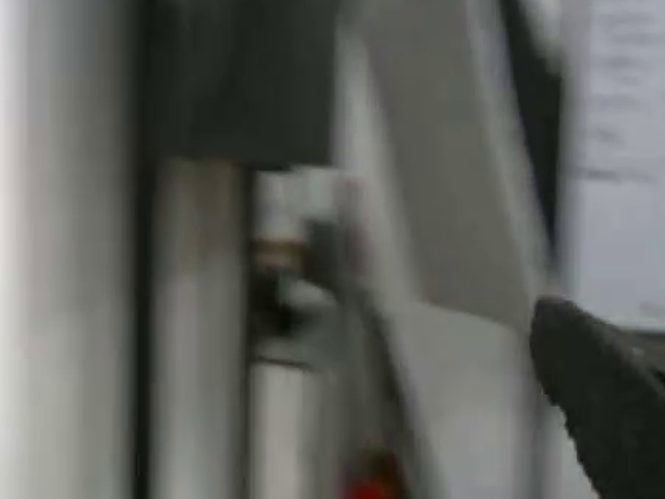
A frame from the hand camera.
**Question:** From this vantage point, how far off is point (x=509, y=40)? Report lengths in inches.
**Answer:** 65.9 inches.

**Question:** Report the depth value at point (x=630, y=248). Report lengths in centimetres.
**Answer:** 263.0 centimetres.

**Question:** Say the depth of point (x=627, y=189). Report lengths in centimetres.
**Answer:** 262.3 centimetres.

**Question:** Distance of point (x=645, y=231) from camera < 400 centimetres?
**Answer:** Yes.

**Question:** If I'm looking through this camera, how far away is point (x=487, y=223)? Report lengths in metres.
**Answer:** 1.611 metres.

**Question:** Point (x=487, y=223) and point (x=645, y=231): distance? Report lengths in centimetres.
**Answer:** 122.3 centimetres.

